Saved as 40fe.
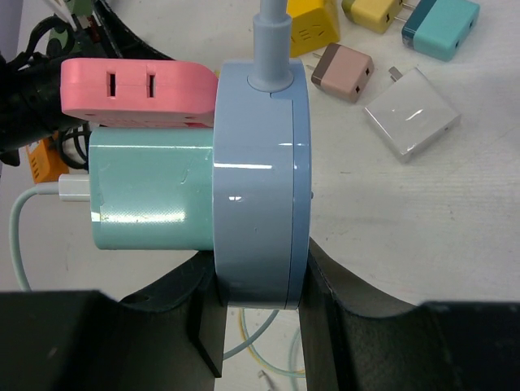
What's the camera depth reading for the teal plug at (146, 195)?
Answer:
0.101 m
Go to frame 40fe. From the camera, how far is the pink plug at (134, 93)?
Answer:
0.101 m
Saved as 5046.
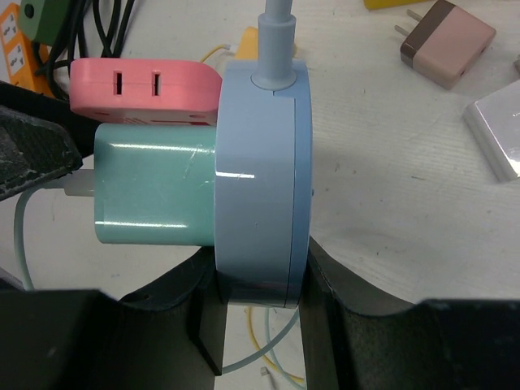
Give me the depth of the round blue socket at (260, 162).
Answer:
0.088 m
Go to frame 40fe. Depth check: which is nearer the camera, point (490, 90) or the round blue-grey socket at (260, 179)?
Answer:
the round blue-grey socket at (260, 179)
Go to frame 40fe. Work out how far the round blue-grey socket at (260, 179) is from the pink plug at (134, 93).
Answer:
0.051 m
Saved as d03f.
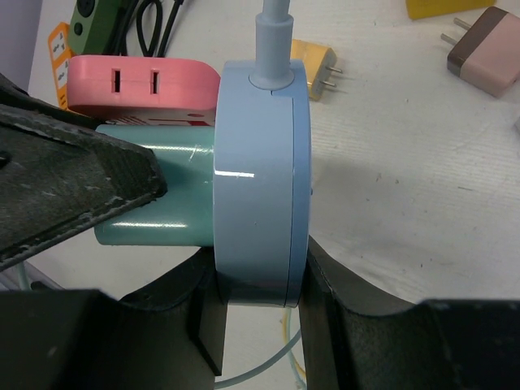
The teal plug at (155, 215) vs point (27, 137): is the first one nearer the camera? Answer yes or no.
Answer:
no
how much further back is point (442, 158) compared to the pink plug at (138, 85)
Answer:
0.141 m
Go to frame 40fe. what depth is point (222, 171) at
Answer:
0.089 m
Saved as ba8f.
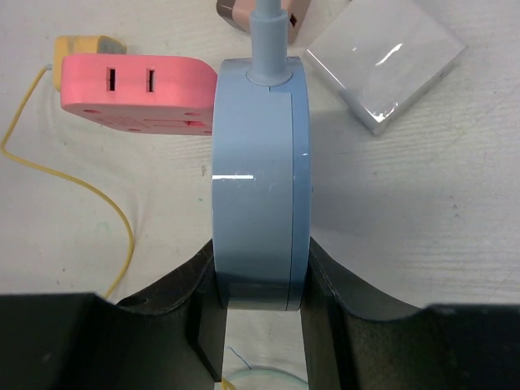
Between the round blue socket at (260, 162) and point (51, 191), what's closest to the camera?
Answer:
the round blue socket at (260, 162)
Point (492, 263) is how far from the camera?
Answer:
0.165 m
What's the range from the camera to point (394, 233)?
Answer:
0.183 m
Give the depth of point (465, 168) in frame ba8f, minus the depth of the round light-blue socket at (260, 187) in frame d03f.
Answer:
0.080 m
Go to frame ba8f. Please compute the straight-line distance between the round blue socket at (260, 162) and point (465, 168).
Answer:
0.134 m
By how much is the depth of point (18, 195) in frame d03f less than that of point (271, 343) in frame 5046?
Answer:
0.219 m
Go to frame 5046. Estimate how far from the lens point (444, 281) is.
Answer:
0.234 m
